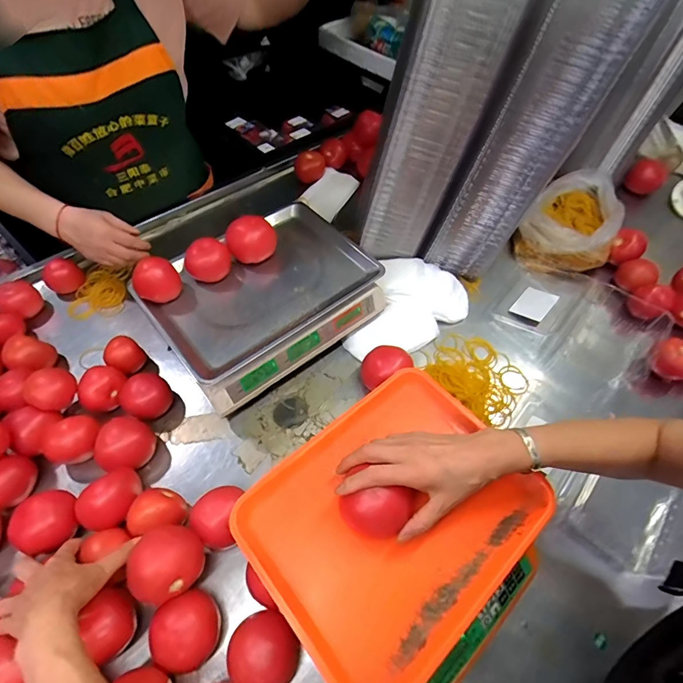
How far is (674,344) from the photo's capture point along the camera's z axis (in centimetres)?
62.5

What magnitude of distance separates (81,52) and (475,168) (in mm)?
606

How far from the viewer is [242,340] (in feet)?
1.827

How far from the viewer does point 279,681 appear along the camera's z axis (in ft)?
1.252

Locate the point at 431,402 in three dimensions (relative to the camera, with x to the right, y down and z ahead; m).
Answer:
(0.117, 0.079, 0.496)

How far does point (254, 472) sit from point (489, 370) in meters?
0.418

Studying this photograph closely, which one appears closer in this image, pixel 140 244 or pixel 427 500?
pixel 427 500

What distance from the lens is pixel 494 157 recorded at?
57.6cm

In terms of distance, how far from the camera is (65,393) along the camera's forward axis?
1.832 ft

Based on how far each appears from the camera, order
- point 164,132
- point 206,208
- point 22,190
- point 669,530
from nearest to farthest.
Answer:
point 669,530
point 22,190
point 164,132
point 206,208

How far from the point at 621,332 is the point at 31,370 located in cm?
104.3

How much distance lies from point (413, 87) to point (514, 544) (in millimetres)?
570

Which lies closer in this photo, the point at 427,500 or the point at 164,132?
the point at 427,500

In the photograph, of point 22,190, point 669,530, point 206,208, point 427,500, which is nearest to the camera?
point 427,500

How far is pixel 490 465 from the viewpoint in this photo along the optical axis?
37.4cm

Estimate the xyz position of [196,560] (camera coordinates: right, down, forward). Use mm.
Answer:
(-166, 251, 439)

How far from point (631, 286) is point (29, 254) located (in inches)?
49.28

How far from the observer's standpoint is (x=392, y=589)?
15.09 inches

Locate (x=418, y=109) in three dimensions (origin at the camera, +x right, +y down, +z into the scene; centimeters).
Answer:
(10.7, -32.0, 53.0)

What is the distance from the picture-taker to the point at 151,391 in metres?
0.573

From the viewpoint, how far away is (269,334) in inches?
22.03

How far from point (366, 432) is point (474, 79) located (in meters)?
0.475

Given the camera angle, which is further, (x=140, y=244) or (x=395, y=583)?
(x=140, y=244)
